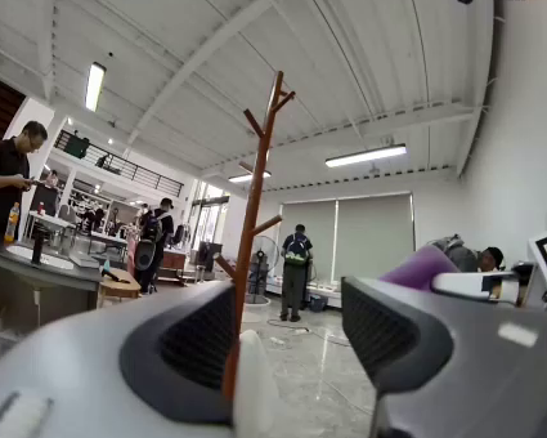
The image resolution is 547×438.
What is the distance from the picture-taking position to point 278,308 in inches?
148.26

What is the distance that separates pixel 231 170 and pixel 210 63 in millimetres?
2559

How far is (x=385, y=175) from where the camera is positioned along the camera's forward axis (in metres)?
3.738

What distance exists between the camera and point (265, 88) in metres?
1.917

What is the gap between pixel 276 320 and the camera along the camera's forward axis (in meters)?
3.095

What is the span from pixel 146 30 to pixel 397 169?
4.472m

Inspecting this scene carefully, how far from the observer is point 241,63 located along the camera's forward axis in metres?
1.604

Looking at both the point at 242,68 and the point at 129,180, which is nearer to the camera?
the point at 242,68

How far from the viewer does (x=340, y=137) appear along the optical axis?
2.456m

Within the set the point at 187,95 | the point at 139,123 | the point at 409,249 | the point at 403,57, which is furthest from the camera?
the point at 409,249

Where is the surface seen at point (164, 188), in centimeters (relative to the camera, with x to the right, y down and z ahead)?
(-312.7, -78.2, 514.1)

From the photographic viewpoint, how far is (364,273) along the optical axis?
12.605 ft

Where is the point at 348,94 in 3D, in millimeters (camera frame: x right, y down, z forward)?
(837, -1392, 1802)

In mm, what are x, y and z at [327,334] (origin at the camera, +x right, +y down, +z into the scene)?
(735, 1673, 2575)

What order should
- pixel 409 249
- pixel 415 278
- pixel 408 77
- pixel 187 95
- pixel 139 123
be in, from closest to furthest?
pixel 415 278, pixel 408 77, pixel 187 95, pixel 139 123, pixel 409 249

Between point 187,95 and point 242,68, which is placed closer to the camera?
point 242,68

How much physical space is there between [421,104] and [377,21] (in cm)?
125.0

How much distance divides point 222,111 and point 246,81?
0.719 meters

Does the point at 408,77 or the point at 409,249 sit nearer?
the point at 408,77

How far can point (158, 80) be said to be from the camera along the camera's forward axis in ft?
6.225

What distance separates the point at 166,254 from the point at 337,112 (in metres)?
4.122

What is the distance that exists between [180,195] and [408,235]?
19.065 ft

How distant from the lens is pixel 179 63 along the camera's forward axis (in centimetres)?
165.0
